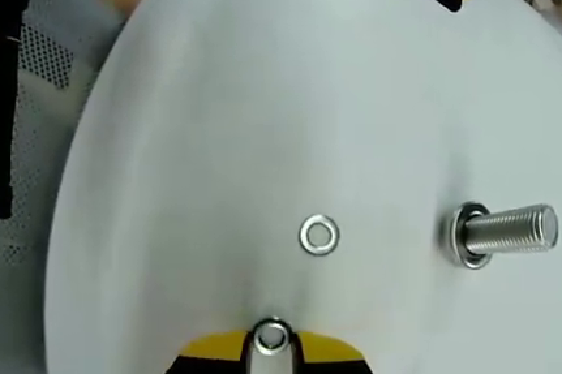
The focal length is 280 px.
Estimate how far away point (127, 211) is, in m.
0.132
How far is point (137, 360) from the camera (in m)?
0.122
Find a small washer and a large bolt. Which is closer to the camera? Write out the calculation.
Small washer: pixel (321, 220), depth ≈ 13.1 cm
Large bolt: pixel (480, 233), depth ≈ 10.0 cm
Depths: 10.0 < 13.1
Closer to the camera: large bolt
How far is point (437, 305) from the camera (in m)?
0.124
